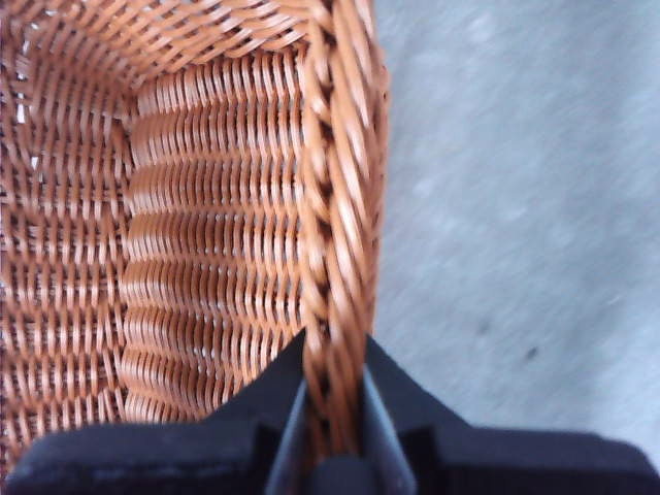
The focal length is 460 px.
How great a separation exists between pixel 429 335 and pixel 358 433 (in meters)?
0.155

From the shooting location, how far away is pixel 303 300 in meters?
0.102

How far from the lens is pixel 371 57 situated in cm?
10.2

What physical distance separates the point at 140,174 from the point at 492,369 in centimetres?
21.1

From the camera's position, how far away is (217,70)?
0.725ft

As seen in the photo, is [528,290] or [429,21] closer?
[528,290]

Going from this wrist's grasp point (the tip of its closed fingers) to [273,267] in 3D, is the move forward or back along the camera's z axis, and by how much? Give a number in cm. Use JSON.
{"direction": "forward", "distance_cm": 6.8}

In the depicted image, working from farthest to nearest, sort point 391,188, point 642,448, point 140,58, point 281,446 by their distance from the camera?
point 391,188
point 140,58
point 642,448
point 281,446

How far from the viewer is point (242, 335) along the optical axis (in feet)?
0.685

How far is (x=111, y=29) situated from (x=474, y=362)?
0.238 m

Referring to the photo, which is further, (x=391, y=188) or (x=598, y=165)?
(x=391, y=188)

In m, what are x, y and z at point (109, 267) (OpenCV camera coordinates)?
(-0.124, 0.012, 0.253)

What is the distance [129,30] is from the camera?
0.214m

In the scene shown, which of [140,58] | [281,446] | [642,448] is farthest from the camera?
[140,58]

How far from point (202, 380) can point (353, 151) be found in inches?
6.36

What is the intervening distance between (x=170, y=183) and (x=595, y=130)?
21.2 centimetres

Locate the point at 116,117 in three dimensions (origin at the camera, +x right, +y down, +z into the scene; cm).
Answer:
(-12.0, -7.0, 25.3)

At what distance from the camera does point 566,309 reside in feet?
0.733

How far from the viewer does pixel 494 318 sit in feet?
0.778

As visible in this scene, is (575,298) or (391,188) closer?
(575,298)

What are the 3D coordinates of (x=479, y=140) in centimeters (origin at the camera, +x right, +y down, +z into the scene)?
(7.5, -5.7, 25.0)

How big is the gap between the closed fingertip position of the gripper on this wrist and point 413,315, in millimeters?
129

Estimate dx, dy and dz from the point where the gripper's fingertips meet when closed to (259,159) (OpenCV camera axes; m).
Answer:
(-0.035, -0.065, 0.075)

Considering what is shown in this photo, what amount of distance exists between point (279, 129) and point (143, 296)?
0.117m

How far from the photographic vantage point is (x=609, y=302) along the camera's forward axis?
0.708ft

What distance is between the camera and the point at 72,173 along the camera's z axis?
0.241 metres

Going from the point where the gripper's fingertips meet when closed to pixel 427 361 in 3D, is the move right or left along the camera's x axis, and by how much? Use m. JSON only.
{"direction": "right", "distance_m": 0.048}
